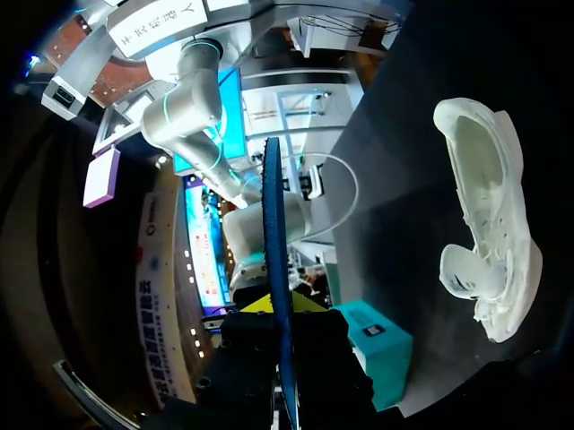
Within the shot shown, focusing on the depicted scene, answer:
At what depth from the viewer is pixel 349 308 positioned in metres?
0.627

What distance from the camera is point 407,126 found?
0.290 m

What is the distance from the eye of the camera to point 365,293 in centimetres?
63.9

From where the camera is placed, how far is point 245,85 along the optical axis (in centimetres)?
154.4

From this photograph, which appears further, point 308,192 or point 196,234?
point 196,234

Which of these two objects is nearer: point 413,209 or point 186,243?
point 413,209

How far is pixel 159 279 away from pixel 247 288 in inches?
230.20

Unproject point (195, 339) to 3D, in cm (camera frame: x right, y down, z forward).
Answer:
(-313.4, 414.9, 506.9)

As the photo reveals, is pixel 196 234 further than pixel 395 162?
Yes

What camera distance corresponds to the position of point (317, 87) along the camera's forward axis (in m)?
1.737

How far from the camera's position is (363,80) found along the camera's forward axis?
1.336 m

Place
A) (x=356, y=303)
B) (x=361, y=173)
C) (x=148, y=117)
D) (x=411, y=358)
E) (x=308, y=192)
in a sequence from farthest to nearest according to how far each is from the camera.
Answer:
(x=308, y=192) > (x=356, y=303) > (x=361, y=173) > (x=411, y=358) > (x=148, y=117)

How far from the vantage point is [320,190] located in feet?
10.349

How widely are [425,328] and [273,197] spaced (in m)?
0.455

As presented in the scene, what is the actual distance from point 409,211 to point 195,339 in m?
7.217

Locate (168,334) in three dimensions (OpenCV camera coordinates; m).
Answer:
(-3.477, 3.417, 4.051)

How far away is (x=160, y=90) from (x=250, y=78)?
1.687 meters

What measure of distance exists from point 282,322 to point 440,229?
0.335 m

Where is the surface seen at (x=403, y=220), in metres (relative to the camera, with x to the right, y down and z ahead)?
(0.271, 0.003, 0.379)

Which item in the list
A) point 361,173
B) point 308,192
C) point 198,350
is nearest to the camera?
point 361,173

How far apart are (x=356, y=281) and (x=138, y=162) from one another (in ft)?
19.058

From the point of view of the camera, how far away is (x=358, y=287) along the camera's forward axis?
0.708 m

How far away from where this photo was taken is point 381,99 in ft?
1.119
